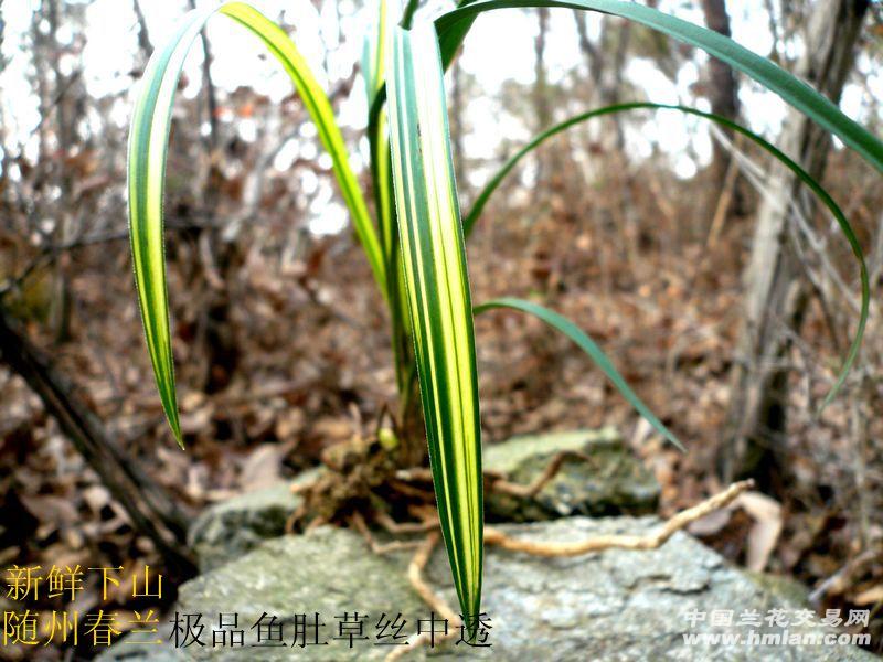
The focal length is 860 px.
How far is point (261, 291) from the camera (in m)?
0.57
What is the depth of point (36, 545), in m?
0.42
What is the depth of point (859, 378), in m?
0.38
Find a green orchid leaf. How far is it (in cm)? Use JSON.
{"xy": [436, 298], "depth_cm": 21.3}
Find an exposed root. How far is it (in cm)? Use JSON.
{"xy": [617, 537], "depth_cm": 32.4}
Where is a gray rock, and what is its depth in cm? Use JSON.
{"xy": [573, 478], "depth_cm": 40.6}
